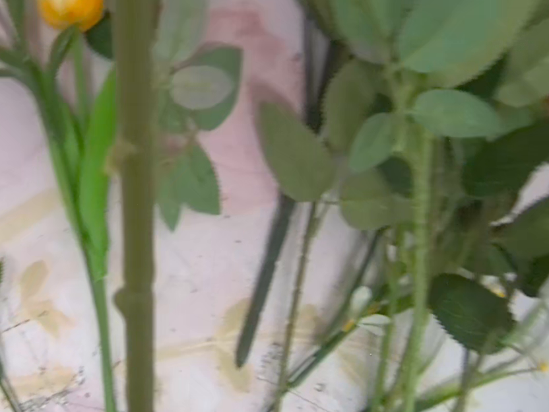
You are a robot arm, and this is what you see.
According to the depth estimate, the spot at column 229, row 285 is 25.3 cm from the camera.
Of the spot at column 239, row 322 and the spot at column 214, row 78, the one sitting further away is the spot at column 239, row 322.
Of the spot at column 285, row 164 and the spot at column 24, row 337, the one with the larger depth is the spot at column 285, row 164.
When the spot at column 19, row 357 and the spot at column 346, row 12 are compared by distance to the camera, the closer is the spot at column 19, row 357.
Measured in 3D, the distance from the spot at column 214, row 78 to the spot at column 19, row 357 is 15.7 cm.
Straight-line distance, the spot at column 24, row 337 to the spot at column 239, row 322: 11.7 cm.
